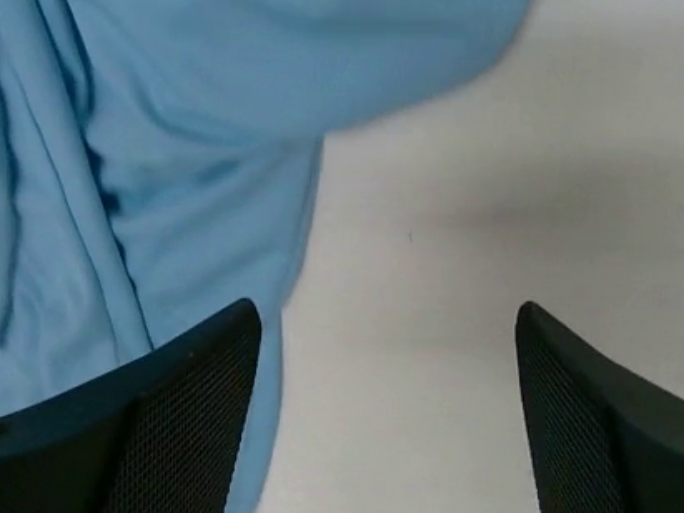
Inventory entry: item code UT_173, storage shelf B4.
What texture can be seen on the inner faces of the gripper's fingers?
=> They have a fine grid of small raised bumps or ridges.
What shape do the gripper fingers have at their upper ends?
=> Tapered, narrowing to a blunt tip
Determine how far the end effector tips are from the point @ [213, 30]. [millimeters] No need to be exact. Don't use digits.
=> one hundred thirty-seven millimetres
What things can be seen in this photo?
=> Blue fabric, a pale surface, two dark gripper fingers
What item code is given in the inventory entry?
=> The item code is UT_173.
